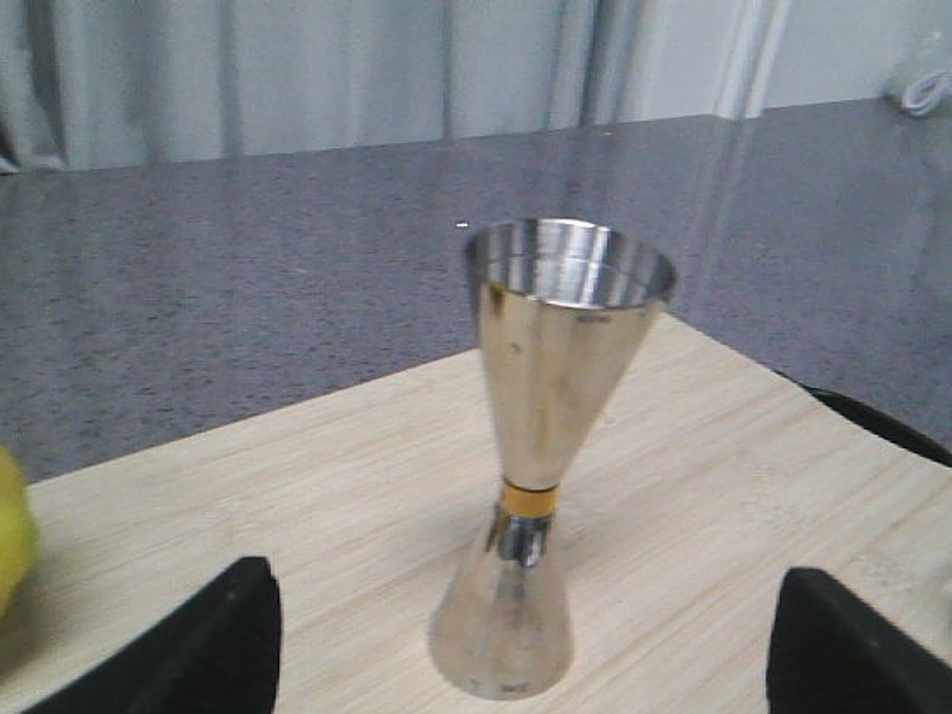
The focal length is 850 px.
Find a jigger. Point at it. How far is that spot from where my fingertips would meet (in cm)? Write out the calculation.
Where the fingertips would meet: at (530, 620), depth ≈ 11.6 cm
Jigger: at (554, 375), depth ≈ 17.6 cm
Forward = object depth − fingertip depth = 17.6 − 11.6 = 6.0 cm
Right of the fingertips ≈ 0.5 cm
Down from the fingertips ≈ -3.4 cm
Distance = √(forward² + right² + down²) = √(6.0² + 0.5² + (-3.4)²) = 6.9 cm
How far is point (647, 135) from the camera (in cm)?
82.3
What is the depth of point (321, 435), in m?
0.310
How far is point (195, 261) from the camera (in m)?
0.457
